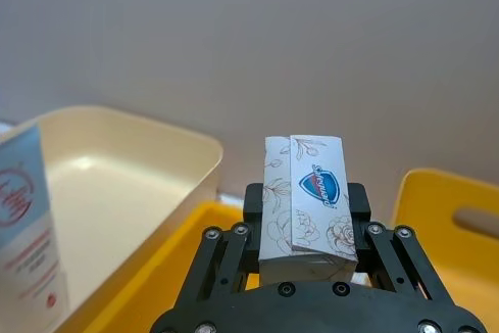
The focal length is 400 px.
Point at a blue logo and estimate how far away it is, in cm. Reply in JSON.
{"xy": [318, 184], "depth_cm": 15.9}
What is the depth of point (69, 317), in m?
0.263
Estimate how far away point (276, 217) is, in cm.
15.1
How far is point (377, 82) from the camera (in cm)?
42.2
